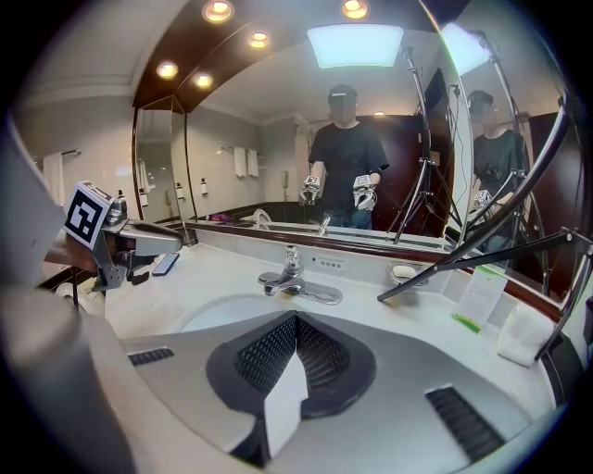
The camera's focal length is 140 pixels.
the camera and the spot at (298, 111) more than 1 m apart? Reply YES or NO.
YES
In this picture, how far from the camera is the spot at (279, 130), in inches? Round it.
approximately 66 in
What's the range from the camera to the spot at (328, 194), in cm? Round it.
approximately 102 cm
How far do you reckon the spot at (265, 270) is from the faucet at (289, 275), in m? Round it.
approximately 0.18 m
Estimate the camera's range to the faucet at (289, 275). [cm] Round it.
approximately 35 cm
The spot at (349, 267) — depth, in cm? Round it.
approximately 40 cm
